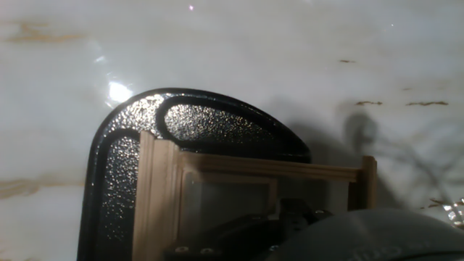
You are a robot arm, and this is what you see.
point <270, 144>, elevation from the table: 2 centimeters
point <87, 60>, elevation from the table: 0 centimeters
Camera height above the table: 22 centimeters
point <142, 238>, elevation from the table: 3 centimeters
